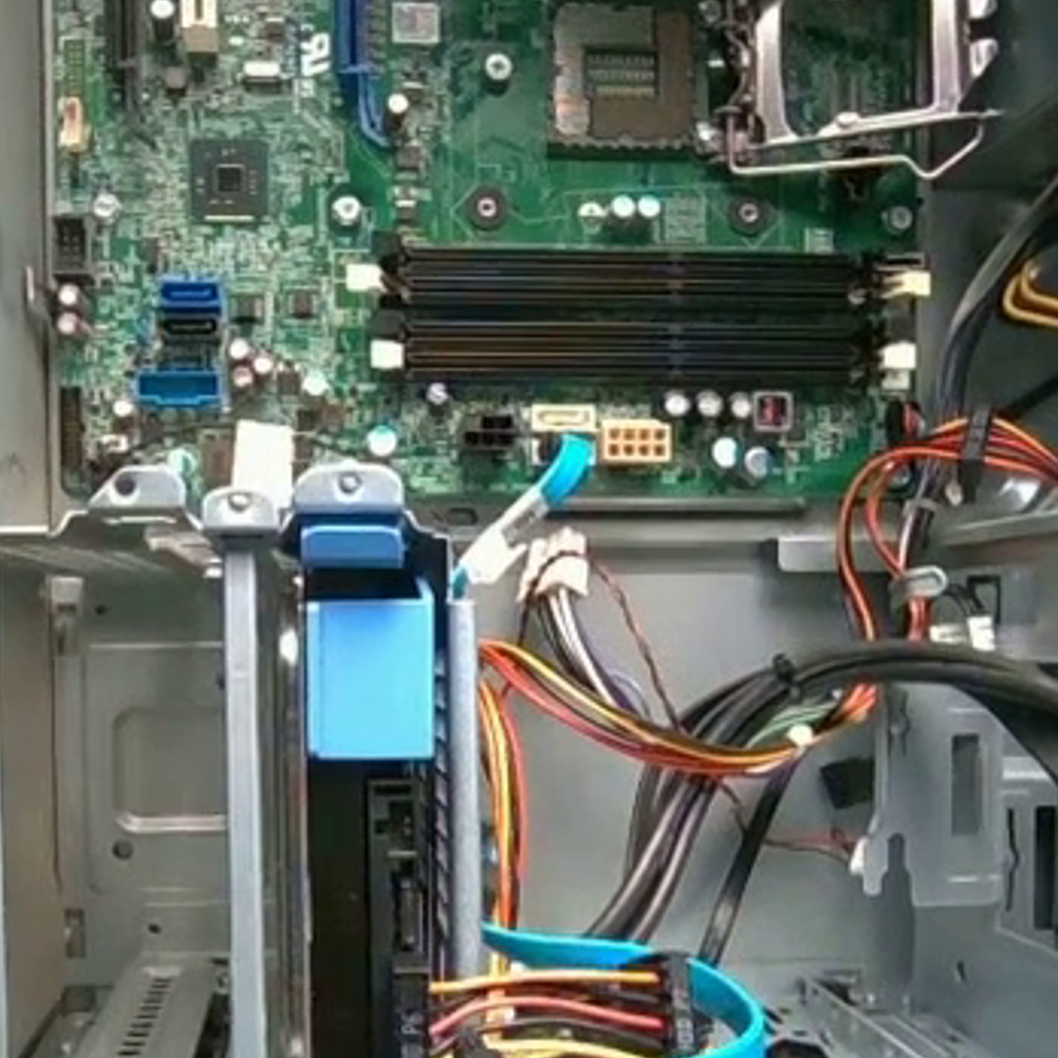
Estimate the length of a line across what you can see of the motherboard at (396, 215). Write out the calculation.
Real size ≈ 24.2 cm
Edges: (56, 215), (913, 215)
Size in the image = 913 - 56 = 857 px
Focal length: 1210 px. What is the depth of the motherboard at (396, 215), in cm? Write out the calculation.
Depth = focal length · real size / size in the image = 1210 · 24.2 / 857 = 34.2 cm
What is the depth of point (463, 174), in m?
0.339
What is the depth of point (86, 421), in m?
0.333
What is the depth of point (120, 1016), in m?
0.298
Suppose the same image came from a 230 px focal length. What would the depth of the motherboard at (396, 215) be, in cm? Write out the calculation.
Depth = focal length · real size / size in the image = 230 · 24.2 / 857 = 6.5 cm
